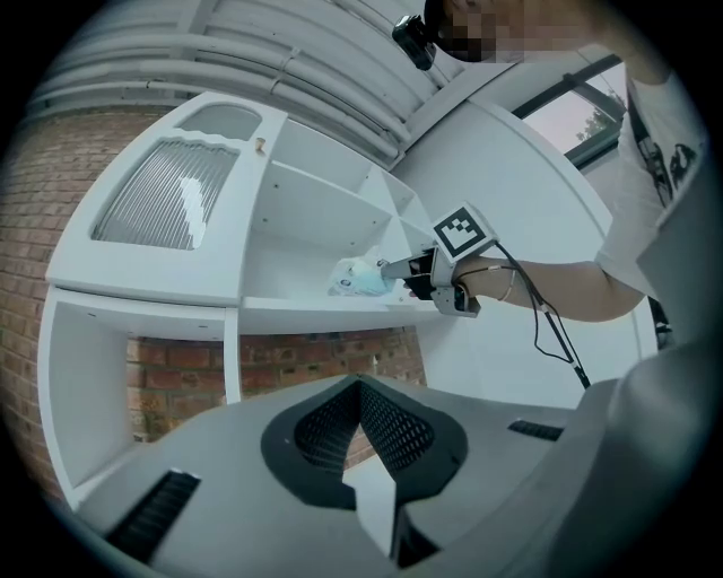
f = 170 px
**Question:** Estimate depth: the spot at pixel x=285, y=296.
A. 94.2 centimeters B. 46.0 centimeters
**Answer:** B

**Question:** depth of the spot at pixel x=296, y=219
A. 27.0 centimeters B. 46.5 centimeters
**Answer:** B

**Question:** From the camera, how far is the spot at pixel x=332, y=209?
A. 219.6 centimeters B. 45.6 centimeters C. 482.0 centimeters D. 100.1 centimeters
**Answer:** B

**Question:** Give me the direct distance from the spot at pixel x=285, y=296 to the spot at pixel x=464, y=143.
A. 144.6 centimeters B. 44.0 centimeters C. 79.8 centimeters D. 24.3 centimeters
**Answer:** A

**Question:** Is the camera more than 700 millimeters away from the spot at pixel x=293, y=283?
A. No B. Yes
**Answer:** A

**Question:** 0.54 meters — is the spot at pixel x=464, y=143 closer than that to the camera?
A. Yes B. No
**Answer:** B

